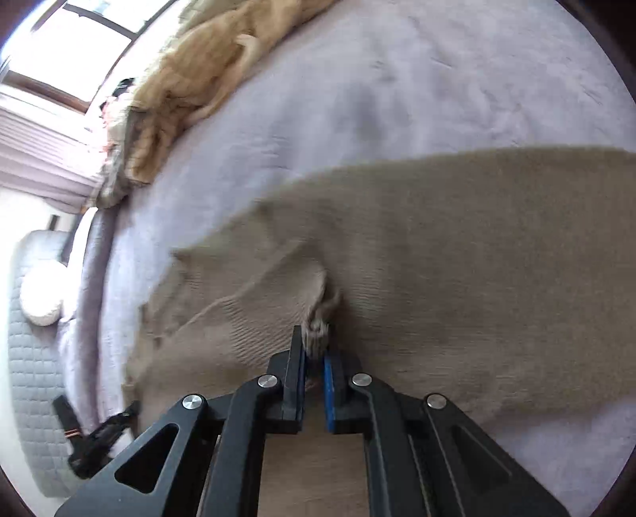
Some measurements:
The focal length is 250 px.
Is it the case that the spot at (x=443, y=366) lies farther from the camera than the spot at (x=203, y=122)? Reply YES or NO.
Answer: NO
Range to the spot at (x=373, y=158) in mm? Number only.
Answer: 130
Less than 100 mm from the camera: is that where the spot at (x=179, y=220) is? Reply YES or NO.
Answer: NO
